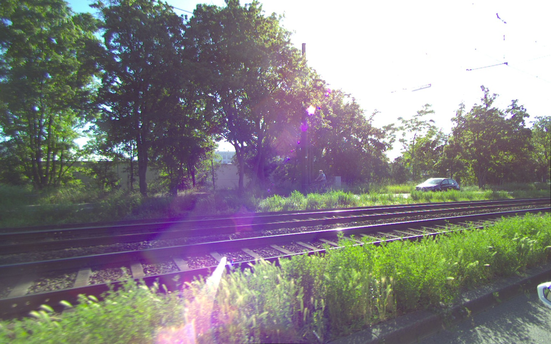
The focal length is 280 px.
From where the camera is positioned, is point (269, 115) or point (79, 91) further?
point (269, 115)

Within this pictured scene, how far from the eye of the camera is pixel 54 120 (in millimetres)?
19737

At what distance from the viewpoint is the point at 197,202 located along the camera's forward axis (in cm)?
954

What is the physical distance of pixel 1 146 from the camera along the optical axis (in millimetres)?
17544

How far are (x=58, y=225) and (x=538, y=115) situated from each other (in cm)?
7382

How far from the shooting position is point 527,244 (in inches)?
173

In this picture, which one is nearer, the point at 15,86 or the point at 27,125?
the point at 15,86

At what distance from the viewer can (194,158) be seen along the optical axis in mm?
16109

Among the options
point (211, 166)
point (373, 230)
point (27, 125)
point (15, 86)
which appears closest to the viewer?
point (373, 230)

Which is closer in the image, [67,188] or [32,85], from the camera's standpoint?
[67,188]

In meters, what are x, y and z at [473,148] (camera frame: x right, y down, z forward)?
(22.71, -2.81, 32.71)

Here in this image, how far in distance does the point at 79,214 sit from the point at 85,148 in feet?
58.0

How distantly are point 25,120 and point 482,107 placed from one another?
41689 mm

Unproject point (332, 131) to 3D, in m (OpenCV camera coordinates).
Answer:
(6.83, -5.06, 35.20)

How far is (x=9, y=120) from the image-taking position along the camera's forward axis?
62.2 ft

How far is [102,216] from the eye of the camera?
26.3ft

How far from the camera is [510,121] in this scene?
30465mm

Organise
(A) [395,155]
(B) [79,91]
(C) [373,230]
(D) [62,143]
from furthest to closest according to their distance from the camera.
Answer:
(A) [395,155]
(D) [62,143]
(B) [79,91]
(C) [373,230]

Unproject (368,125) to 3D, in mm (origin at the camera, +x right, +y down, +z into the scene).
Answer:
(10934, -5697, 34176)

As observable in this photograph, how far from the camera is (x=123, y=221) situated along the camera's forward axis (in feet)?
24.6

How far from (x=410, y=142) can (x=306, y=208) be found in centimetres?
4411

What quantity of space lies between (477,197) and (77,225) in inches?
832

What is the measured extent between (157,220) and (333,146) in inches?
1135
